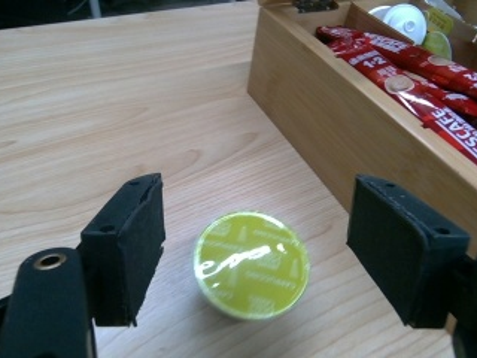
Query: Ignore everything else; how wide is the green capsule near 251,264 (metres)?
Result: ~0.051 m
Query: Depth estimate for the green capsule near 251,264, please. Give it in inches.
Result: ~5.6 in
